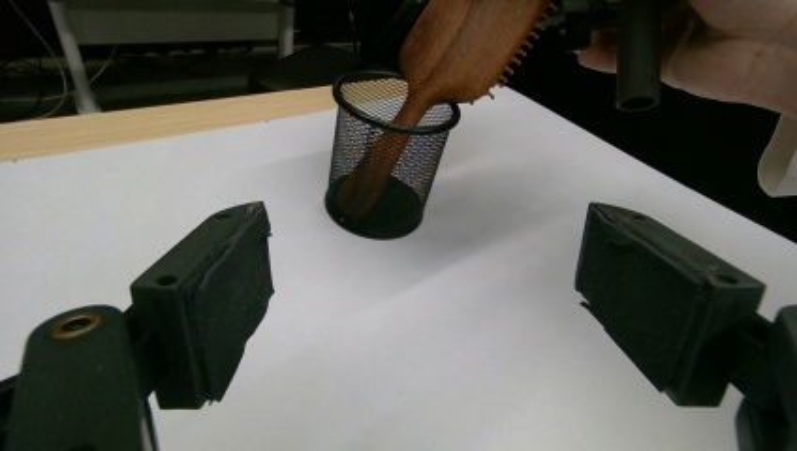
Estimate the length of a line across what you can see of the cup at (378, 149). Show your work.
Real span ≈ 12.4 cm
Endpoints: (349, 229), (404, 81)
Apparent span = √((404 − 349)² + (229 − 81)²) = 158 px
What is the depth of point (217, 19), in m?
1.530
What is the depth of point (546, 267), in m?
0.332
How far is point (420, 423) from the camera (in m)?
0.216
